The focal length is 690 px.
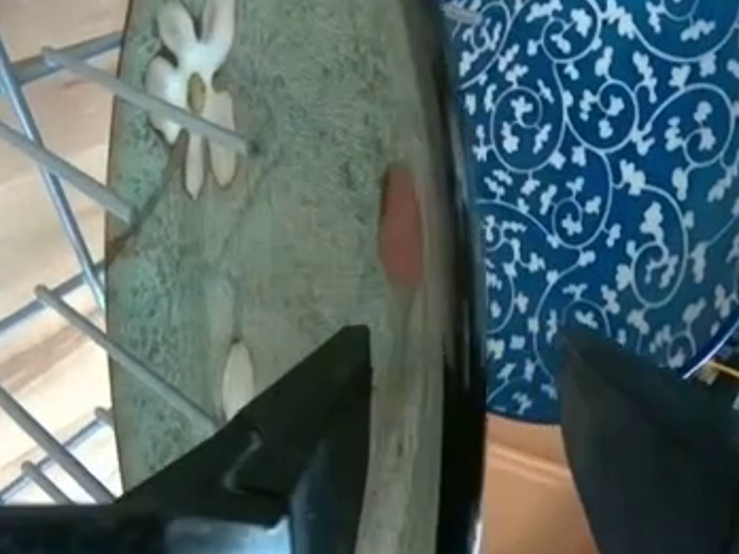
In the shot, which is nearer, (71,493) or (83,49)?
(83,49)

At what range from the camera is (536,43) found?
0.23 metres

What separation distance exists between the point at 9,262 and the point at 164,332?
101 mm

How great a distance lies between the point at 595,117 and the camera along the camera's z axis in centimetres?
21.5

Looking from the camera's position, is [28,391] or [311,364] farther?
[28,391]

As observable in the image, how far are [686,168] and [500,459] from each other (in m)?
0.25

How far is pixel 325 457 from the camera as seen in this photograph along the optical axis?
75mm

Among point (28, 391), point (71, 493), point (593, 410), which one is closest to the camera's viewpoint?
point (593, 410)

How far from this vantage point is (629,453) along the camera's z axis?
0.08 m

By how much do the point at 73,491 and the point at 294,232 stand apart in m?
0.28

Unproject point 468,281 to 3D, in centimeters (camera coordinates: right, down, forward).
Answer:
(1.2, 0.0, 8.1)

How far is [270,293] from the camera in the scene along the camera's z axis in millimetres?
169

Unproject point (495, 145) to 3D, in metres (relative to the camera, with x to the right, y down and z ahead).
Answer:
(0.045, -0.047, 0.242)

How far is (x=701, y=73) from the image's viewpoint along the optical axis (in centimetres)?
19.0

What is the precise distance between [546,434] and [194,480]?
1.244ft

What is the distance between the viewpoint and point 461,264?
8.1 cm

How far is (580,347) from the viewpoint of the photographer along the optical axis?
0.10 metres

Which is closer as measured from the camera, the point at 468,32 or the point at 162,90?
the point at 162,90

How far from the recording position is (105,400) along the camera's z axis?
0.36 m

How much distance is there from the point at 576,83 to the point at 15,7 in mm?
194

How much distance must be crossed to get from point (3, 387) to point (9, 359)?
13 mm

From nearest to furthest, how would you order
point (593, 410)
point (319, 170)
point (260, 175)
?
1. point (593, 410)
2. point (319, 170)
3. point (260, 175)

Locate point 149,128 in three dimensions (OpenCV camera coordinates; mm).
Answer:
(-72, -49, 232)
